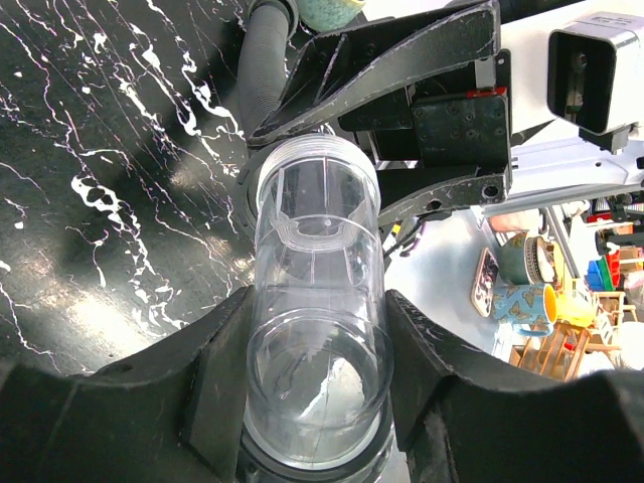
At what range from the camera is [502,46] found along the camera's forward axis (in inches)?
7.56

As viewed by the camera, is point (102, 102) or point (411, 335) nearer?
point (411, 335)

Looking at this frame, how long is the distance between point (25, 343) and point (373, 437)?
1.003ft

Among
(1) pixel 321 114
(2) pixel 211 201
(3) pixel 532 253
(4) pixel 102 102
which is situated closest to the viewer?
(1) pixel 321 114

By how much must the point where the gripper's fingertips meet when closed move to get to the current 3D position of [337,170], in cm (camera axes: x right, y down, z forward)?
(0.8, -5.0, 1.2)

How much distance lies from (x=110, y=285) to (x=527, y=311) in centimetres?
78.6

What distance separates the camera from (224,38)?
0.470 m

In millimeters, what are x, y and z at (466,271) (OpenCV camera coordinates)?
(302, 55, 827)

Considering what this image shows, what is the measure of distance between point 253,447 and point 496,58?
20.3 centimetres

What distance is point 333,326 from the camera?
0.366 feet

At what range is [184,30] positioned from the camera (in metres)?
0.433

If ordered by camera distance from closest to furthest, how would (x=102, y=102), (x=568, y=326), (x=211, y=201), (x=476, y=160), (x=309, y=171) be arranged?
(x=309, y=171) < (x=476, y=160) < (x=102, y=102) < (x=211, y=201) < (x=568, y=326)

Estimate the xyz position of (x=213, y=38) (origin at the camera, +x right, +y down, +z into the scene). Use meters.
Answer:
(-0.129, -0.244, 0.459)

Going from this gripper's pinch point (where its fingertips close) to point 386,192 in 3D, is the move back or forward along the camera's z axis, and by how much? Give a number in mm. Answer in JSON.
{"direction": "forward", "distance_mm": 81}

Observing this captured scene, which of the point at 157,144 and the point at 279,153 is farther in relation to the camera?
the point at 157,144

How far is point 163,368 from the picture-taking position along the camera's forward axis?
73mm

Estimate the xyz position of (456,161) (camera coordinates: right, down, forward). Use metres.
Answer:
(0.079, -0.050, 0.232)

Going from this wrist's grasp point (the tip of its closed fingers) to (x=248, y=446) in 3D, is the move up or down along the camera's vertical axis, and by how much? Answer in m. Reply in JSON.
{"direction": "down", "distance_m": 0.039}

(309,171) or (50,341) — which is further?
(50,341)

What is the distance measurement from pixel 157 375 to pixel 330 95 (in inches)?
6.13

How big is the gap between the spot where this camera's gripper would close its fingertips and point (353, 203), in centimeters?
3.8

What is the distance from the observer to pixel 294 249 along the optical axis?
0.132 m

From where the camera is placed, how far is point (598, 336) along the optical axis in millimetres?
2959

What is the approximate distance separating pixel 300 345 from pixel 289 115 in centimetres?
12.1

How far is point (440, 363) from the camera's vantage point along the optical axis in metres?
0.079

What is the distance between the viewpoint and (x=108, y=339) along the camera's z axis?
0.340m

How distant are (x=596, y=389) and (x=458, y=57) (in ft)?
0.583
